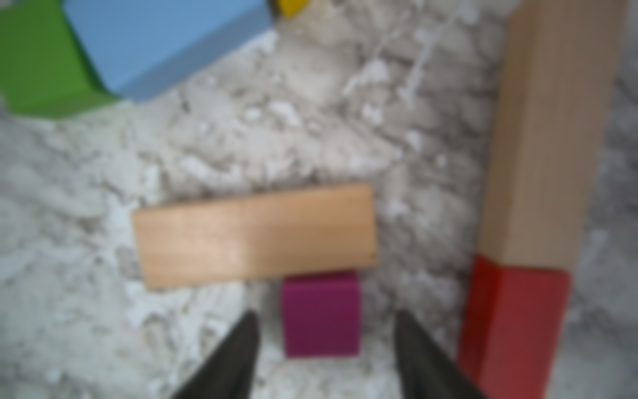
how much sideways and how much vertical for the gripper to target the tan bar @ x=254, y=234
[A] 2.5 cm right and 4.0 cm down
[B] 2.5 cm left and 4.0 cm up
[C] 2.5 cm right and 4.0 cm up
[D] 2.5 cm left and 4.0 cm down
[B]
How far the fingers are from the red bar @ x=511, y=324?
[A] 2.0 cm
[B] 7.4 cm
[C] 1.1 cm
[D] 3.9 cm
[B]
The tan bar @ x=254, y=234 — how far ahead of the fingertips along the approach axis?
0.5 cm
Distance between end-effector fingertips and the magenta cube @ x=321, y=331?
0.8 cm
